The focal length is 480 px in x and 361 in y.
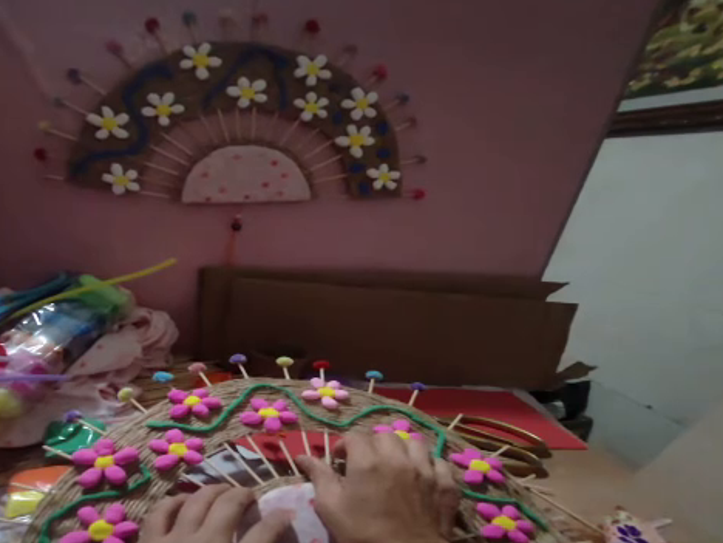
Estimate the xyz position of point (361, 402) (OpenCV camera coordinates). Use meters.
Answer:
(-0.001, 0.158, 0.430)

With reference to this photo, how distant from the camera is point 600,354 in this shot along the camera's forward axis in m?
1.774

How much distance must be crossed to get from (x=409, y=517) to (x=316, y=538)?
0.075m

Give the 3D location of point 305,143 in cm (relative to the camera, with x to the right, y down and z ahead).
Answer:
(-6.9, -18.3, 56.9)

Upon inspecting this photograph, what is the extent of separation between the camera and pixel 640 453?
1.575 metres

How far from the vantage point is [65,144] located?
0.481 meters

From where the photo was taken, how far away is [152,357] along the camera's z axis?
1.748 ft

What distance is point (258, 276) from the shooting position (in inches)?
24.14

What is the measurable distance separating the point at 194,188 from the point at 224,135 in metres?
0.078

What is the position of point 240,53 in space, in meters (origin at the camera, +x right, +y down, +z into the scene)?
(-0.127, -0.283, 0.515)

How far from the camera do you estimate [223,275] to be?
588mm

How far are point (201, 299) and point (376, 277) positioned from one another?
0.769 ft

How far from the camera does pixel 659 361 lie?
1664 millimetres

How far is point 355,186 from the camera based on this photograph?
2.005ft

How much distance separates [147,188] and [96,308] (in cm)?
18.7

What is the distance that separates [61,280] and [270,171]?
11.12 inches

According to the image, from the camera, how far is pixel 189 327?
1.951 ft
